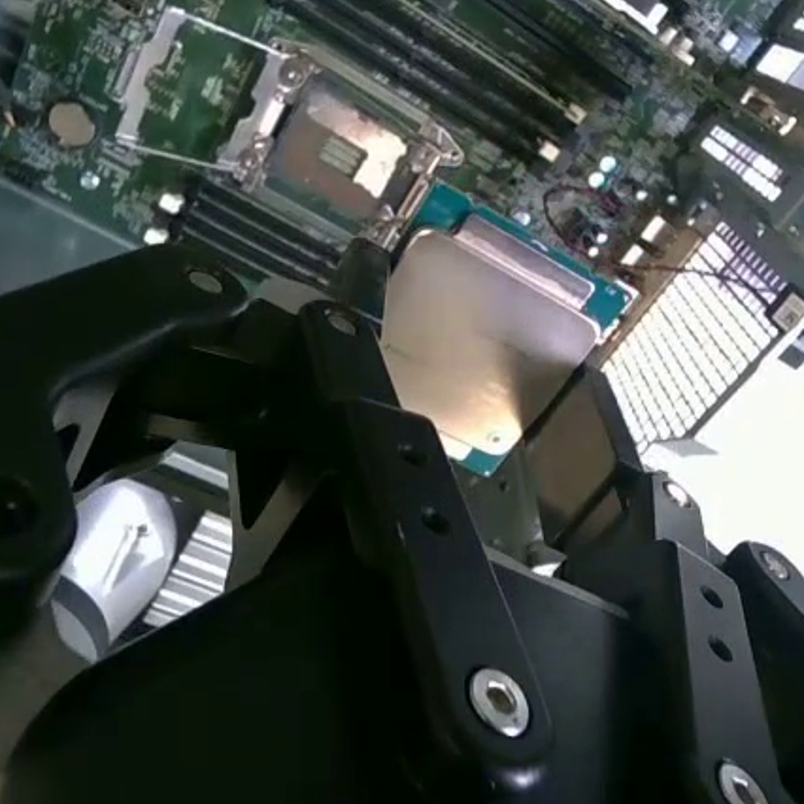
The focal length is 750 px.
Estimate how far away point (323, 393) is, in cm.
9.3
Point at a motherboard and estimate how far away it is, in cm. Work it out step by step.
Position in the image: (282, 67)
Edges: (16, 90), (721, 90)
Size in the image = 721 - 16 = 705 px
Actual size ~ 33.0 cm
Depth = focal length * actual size / size in the image = 750 * 33.0 / 705 = 35.1 cm
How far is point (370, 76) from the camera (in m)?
0.34
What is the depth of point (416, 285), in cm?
13.5
